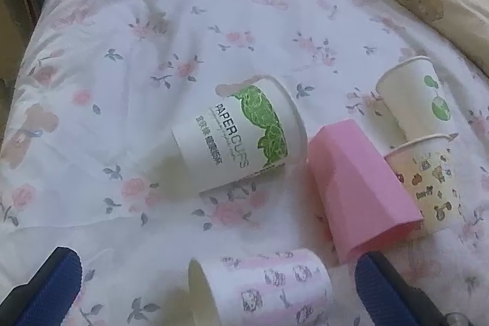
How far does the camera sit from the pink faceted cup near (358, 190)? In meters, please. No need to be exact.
~0.20m
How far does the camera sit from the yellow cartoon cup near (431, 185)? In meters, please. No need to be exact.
~0.20m
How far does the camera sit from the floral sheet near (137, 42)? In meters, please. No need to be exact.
~0.32m
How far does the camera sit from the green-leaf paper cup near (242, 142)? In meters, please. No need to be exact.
~0.21m
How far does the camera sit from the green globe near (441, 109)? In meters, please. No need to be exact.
~0.25m
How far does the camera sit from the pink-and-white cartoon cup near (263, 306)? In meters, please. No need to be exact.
~0.15m
